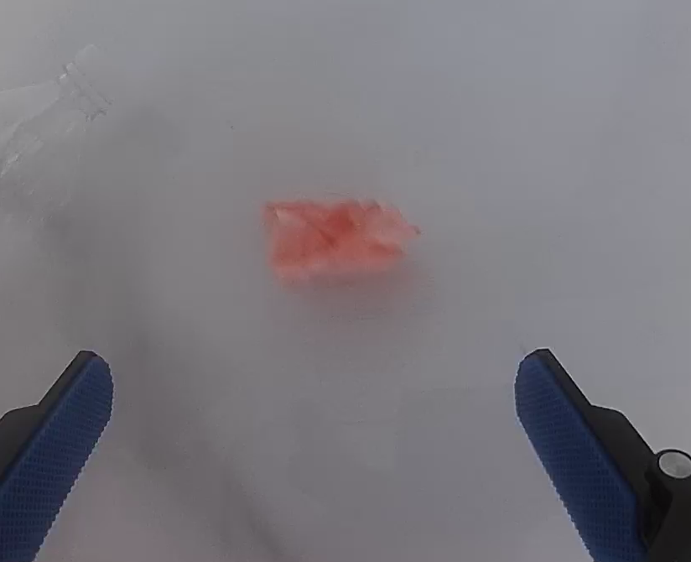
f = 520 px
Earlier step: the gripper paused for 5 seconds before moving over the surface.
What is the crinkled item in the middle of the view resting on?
It is resting on a plain grey surface.

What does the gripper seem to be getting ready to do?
It seems to be getting ready to pick up the item lying between its open fingers.

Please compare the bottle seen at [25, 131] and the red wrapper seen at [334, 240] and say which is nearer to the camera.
The nearer one is the red wrapper.

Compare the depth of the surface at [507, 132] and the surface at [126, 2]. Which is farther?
the surface at [126, 2]

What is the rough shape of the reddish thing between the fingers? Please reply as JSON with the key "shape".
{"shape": "rectangular"}

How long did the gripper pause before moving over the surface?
It paused for 5 seconds.

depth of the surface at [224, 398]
It's about 189 millimetres away.

